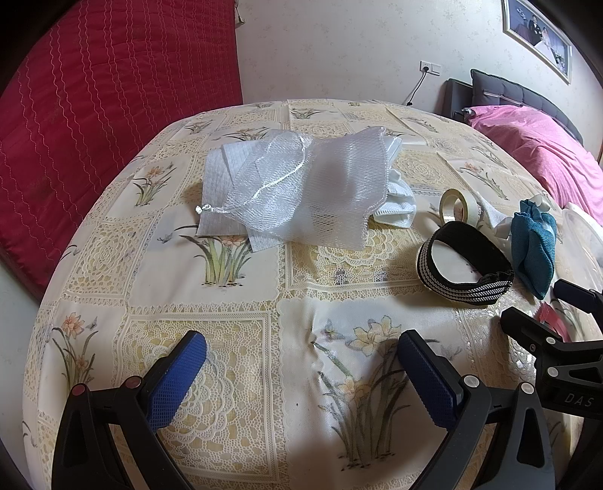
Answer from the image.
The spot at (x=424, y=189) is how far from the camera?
~195 mm
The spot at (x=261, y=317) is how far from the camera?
~119 mm
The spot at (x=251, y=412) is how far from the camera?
~89 mm
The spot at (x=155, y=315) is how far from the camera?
~117 mm
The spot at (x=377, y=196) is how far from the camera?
~119 mm
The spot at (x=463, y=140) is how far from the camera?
~314 mm
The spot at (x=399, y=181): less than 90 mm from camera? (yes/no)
no
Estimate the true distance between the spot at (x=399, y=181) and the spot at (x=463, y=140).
~328 mm
